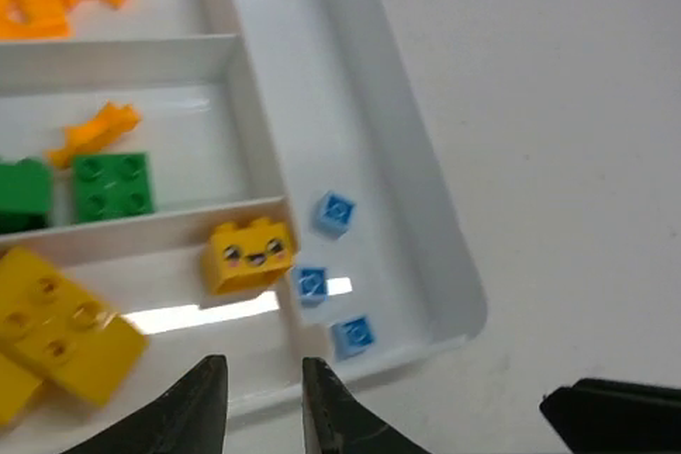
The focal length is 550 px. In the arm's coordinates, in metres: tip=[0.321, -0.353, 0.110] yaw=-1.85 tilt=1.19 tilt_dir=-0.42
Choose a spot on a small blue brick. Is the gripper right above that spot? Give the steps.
Small blue brick: at (310, 279)
Going straight down, the gripper lands at: (205, 406)
Offset right in the picture ≈ 0.045 m
Offset up in the picture ≈ 0.059 m
Picture right, in the arm's axes = (cos(yaw), sin(yaw)) = (cos(-1.85), sin(-1.85)) = (-0.276, -0.961)
Picture up, in the arm's axes = (-sin(yaw), cos(yaw)) = (0.961, -0.276)
Move = offset right × picture right + offset up × picture up = 0.045 × (-0.276, -0.961) + 0.059 × (0.961, -0.276) = (0.044, -0.060) m
New position = tip + move = (0.321, -0.353) + (0.044, -0.060) = (0.365, -0.413) m
Distance to move = √(0.044² + (-0.060)²) = 0.074 m
Lined up (within 0.02 m)? 0.074 ≥ 0.02, so no
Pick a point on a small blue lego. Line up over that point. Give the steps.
Small blue lego: at (335, 210)
Going straight down, the gripper lands at: (205, 406)
Offset right in the picture ≈ 0.059 m
Offset up in the picture ≈ 0.097 m
Picture right, in the arm's axes = (cos(yaw), sin(yaw)) = (cos(-1.85), sin(-1.85)) = (-0.276, -0.961)
Picture up, in the arm's axes = (-sin(yaw), cos(yaw)) = (0.961, -0.276)
Move = offset right × picture right + offset up × picture up = 0.059 × (-0.276, -0.961) + 0.097 × (0.961, -0.276) = (0.077, -0.083) m
New position = tip + move = (0.321, -0.353) + (0.077, -0.083) = (0.398, -0.436) m
Distance to move = √(0.077² + (-0.083)²) = 0.113 m
Lined up already (within 0.02 m)? 0.113 ≥ 0.02, so no
